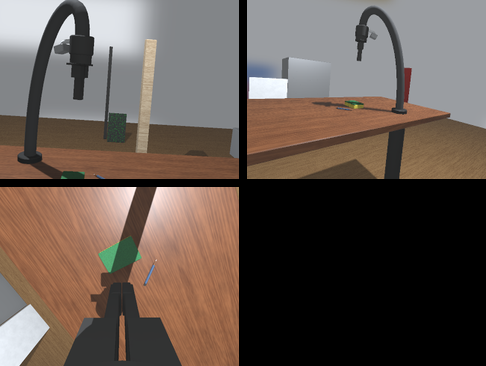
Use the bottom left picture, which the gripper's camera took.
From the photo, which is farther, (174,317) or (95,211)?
(174,317)

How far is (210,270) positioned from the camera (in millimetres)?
417

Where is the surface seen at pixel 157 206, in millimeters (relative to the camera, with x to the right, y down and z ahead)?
(107, -193, 366)

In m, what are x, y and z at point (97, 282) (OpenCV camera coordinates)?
(-0.076, 0.020, 0.455)

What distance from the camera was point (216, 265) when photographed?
41.1cm

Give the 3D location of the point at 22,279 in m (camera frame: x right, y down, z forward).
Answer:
(-1.098, 0.035, 1.509)

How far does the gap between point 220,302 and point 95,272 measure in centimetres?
43.7

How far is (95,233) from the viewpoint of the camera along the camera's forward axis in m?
0.40

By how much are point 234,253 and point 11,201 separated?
2.216ft

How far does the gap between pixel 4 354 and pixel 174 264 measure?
1.59 metres

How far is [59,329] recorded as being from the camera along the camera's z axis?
171.9cm

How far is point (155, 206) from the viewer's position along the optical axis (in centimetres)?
36.6

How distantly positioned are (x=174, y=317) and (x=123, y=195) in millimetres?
433

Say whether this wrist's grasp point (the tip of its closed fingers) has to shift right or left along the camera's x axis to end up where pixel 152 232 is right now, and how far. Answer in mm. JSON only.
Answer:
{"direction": "right", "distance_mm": 95}

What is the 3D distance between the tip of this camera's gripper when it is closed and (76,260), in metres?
0.32

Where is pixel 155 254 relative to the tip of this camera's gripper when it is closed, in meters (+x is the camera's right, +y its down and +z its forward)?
(0.109, -0.087, 0.258)

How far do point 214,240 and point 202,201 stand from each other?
0.12 meters

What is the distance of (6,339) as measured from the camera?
123.2 cm

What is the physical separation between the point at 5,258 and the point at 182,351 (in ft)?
5.93

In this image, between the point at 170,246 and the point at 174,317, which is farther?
the point at 174,317

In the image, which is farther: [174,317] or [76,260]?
[174,317]

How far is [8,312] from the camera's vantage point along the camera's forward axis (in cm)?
138.8

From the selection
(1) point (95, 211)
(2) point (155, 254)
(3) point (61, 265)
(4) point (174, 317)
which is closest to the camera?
(1) point (95, 211)

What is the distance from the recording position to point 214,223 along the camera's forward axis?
371mm

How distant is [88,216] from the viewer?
38.5cm

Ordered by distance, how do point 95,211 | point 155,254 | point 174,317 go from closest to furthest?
point 95,211
point 155,254
point 174,317

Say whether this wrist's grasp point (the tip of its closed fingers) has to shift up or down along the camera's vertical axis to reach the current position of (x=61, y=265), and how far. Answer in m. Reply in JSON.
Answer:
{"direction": "up", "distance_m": 0.054}
